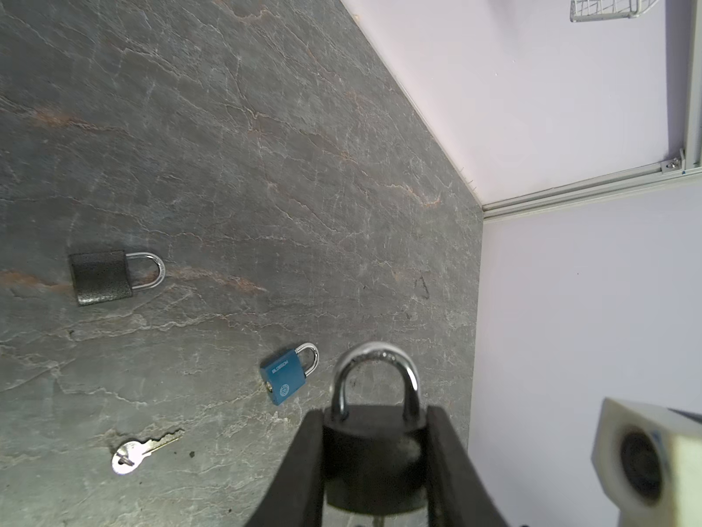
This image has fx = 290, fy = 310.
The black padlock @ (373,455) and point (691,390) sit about 26.0 inches from each other.
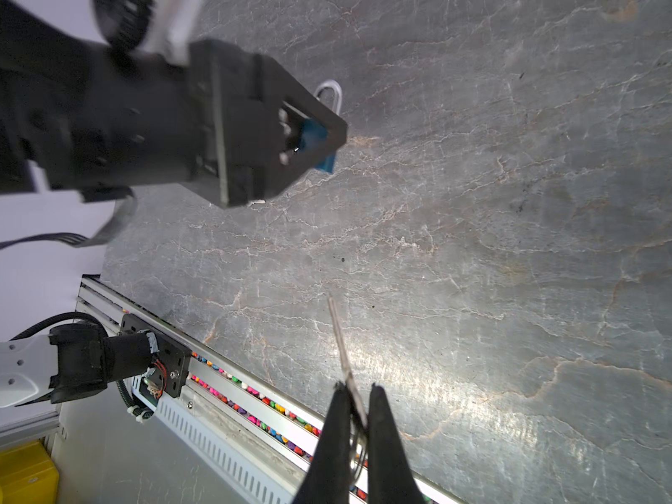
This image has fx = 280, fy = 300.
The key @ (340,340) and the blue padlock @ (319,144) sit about 7.7 inches from each other.
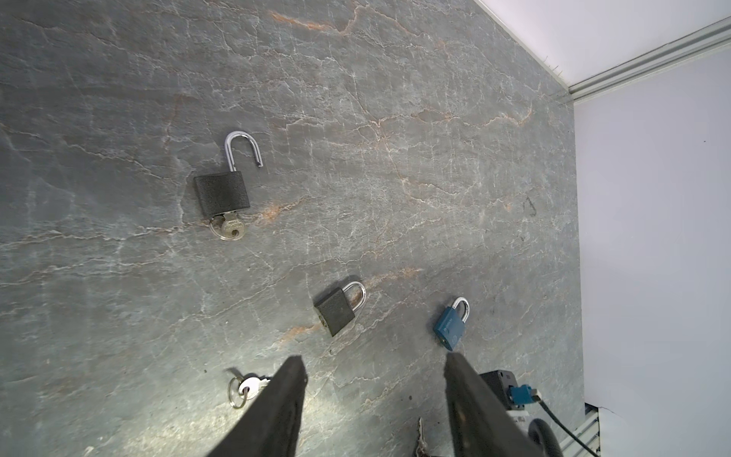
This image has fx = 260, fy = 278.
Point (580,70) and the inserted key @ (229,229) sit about 32.2 inches from each other.
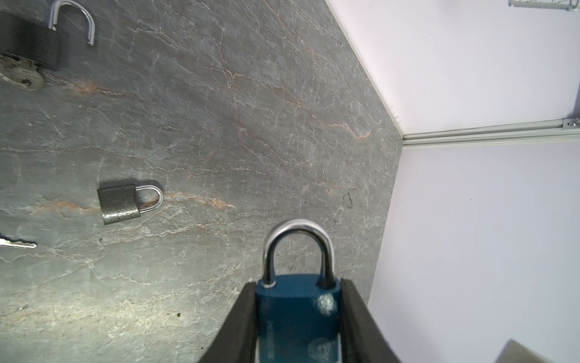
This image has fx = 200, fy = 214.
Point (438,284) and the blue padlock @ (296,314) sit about 24.9 inches from each other.
